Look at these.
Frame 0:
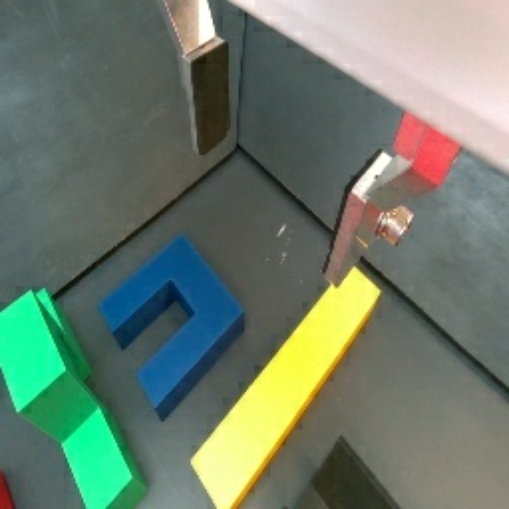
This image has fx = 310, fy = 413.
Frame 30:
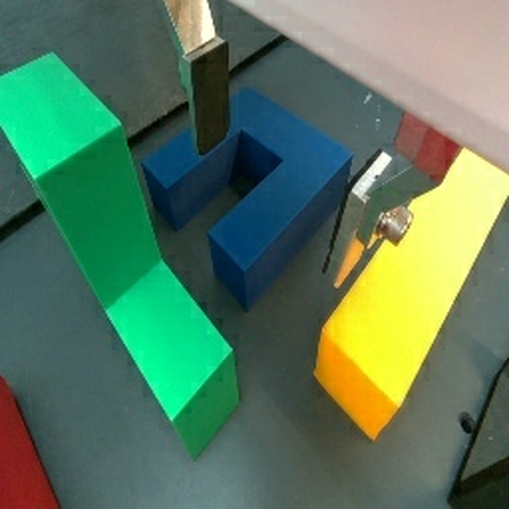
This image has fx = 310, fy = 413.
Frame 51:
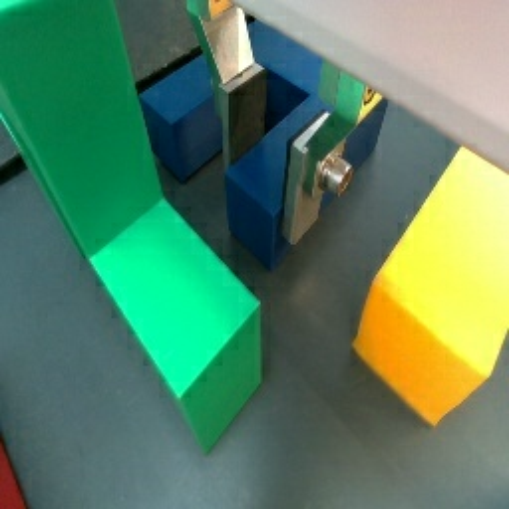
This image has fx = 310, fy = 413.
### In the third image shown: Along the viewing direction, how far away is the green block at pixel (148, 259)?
0.101 m

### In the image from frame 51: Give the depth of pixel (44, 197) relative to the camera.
0.185 m

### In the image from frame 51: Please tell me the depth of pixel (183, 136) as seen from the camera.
0.168 m

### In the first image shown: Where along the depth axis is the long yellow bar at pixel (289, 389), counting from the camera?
0.252 m

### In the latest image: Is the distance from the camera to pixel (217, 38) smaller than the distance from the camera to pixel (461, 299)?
no

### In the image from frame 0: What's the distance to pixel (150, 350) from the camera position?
0.305 m

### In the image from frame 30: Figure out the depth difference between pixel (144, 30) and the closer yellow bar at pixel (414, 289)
0.121 m

